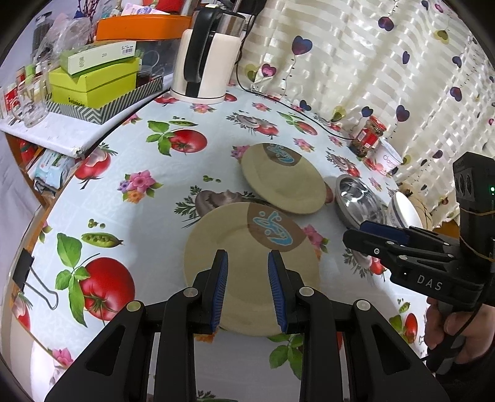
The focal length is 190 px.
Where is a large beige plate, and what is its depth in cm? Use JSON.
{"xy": [282, 176], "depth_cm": 30.7}
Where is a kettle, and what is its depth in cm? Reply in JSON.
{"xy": [208, 49], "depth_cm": 28.5}
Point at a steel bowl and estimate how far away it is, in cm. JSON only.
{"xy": [356, 204], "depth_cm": 33.0}
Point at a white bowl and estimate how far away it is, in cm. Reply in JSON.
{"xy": [401, 211], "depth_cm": 26.7}
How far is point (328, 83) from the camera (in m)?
0.475
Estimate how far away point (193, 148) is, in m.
0.291
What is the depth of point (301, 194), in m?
0.296
